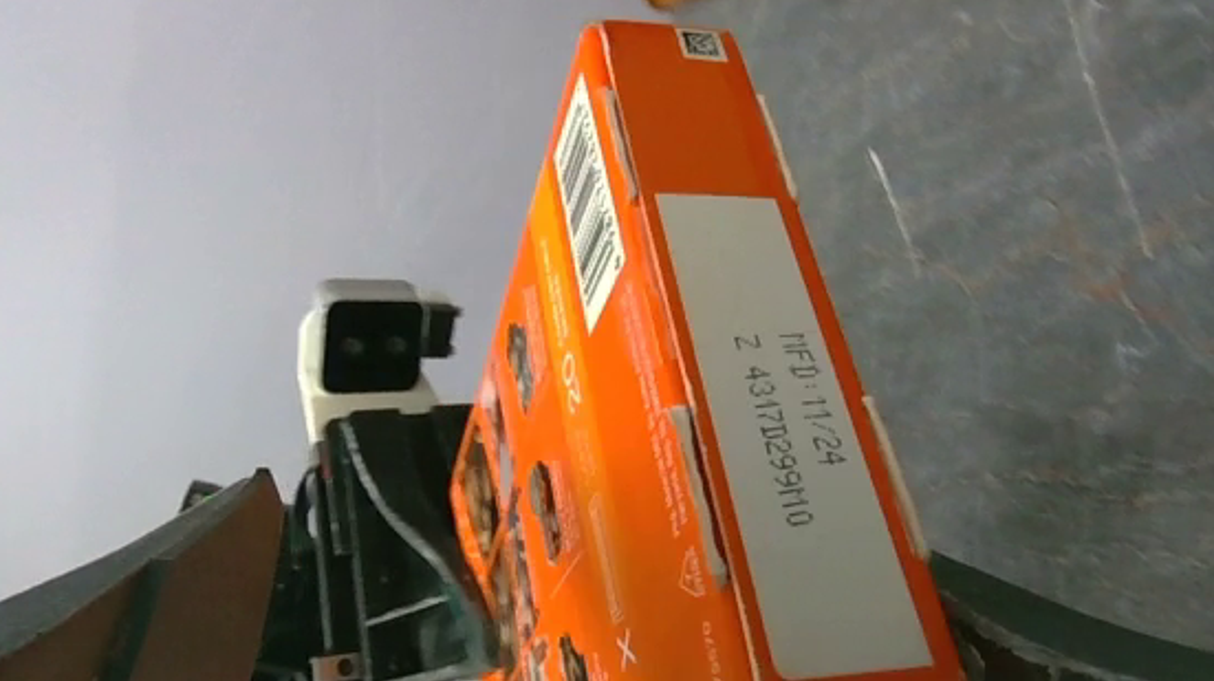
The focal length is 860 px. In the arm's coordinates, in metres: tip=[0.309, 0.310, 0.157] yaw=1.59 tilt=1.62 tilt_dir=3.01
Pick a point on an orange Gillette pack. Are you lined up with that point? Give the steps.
Orange Gillette pack: at (708, 591)
Going straight down, the gripper lands at: (553, 500)
Offset right in the picture: about 0.043 m
Offset up in the picture: about -0.049 m
Picture right, in the arm's axes = (cos(yaw), sin(yaw)) = (cos(1.59), sin(1.59)) = (-0.019, 1.000)
Picture up, in the arm's axes = (-sin(yaw), cos(yaw)) = (-1.000, -0.019)
Move = offset right * picture right + offset up * picture up = 0.043 * (-0.019, 1.000) + (-0.049) * (-1.000, -0.019) = (0.048, 0.044) m
Target = tip + move = (0.309, 0.310) + (0.048, 0.044) = (0.357, 0.354) m
Length of the move = sqrt(0.048^2 + 0.044^2) = 0.065 m
Lined up (within 0.02 m)? 0.065 >= 0.02, so no
